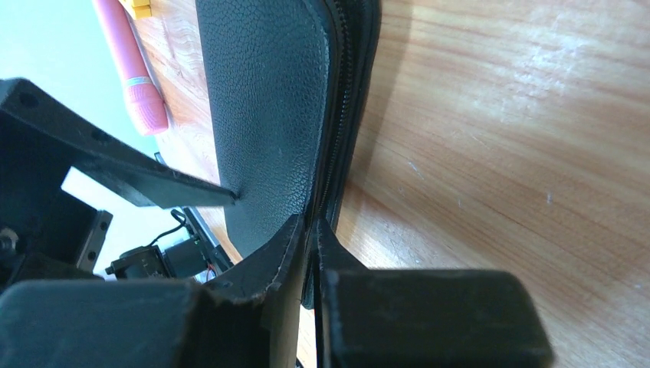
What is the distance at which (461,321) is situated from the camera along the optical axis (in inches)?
1.21

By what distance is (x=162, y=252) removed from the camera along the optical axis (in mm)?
546

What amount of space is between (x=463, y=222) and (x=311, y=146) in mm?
62

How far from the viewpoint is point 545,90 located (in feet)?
0.234

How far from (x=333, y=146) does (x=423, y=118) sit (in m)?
0.037

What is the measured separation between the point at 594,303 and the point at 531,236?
0.020 m

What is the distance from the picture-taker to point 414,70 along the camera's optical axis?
97 mm

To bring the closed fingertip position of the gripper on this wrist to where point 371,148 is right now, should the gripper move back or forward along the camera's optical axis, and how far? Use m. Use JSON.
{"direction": "back", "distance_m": 0.022}

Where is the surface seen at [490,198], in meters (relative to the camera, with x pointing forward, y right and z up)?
(0.092, 0.048, -0.005)

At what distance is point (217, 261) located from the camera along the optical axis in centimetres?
52.9

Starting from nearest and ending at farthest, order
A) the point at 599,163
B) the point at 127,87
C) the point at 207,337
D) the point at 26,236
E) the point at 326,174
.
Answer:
the point at 207,337 < the point at 599,163 < the point at 326,174 < the point at 26,236 < the point at 127,87

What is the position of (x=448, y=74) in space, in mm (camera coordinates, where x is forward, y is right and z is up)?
(89, 34, 29)

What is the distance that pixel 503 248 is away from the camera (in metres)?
0.095

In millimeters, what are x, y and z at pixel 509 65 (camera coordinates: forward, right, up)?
(75, 43, 27)

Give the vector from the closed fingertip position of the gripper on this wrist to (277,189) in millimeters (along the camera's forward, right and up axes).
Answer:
(15, -16, 14)

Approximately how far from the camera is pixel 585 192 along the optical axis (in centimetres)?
7.2

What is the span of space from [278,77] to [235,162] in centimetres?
7.8

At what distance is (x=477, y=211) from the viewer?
9.7 centimetres

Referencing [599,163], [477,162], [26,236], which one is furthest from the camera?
[26,236]

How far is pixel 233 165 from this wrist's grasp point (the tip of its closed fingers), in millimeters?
75

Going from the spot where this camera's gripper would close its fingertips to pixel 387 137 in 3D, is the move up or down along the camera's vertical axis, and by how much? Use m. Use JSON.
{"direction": "up", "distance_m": 0.034}

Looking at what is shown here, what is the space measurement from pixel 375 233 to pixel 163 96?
0.391 meters

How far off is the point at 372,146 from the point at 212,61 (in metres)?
0.106

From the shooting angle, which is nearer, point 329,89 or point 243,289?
point 243,289

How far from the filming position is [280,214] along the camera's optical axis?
6.71 inches

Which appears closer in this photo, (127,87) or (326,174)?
(326,174)

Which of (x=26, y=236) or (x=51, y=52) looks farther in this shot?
(x=51, y=52)
